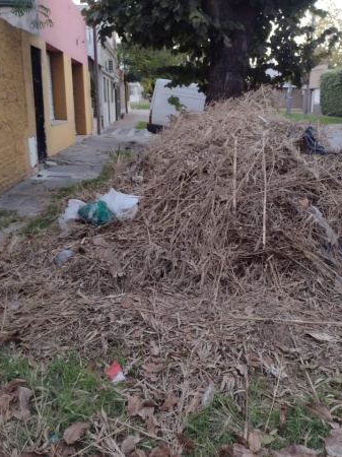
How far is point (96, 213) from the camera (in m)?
4.85
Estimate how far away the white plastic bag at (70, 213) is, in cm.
513.3
